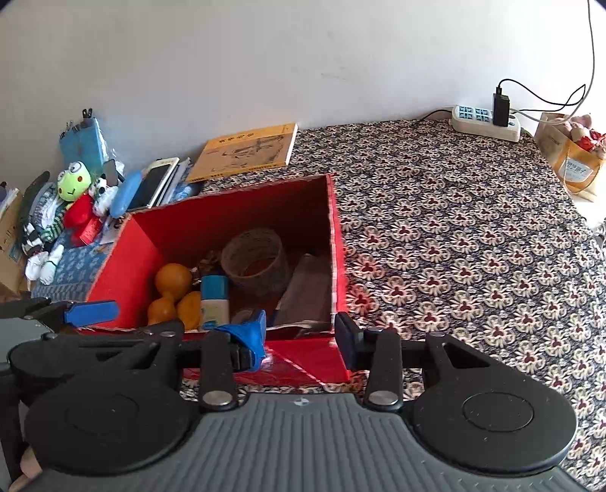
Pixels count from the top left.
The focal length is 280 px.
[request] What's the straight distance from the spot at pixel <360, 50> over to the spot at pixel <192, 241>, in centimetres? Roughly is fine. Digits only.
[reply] 52
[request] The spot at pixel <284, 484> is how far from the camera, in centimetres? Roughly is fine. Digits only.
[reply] 3
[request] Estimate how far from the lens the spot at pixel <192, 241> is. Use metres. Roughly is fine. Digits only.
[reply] 0.39
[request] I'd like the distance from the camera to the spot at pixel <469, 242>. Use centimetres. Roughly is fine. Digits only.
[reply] 35
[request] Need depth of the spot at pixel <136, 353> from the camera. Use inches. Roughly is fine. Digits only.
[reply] 3
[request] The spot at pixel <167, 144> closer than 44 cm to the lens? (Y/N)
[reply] N
